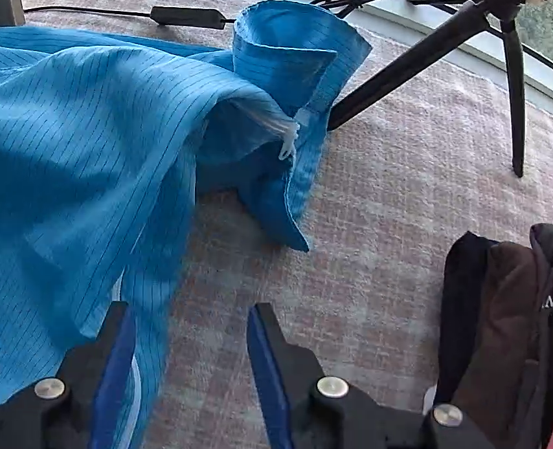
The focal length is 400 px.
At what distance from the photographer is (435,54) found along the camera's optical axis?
250 mm

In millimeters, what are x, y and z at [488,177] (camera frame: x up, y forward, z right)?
(39, 325, 196)

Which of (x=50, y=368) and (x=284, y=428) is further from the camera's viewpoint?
(x=50, y=368)

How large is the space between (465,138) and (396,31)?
138 millimetres

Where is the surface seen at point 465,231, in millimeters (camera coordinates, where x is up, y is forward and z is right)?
(-7, 297, 154)

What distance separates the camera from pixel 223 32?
1.099ft

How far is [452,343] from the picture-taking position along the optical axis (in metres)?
0.24

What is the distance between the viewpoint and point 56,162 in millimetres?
189

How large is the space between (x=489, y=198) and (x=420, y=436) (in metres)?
0.30

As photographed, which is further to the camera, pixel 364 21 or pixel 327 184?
pixel 364 21

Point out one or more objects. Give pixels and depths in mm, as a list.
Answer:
- tripod (429, 54): 251 mm

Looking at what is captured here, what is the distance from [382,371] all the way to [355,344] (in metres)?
0.03

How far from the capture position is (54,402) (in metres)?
0.06

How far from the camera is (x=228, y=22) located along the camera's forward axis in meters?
0.34

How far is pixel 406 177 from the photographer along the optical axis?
0.31 metres

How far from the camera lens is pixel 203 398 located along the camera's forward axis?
0.22 meters

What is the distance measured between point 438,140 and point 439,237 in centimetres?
9.3

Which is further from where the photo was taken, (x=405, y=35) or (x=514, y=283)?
(x=405, y=35)
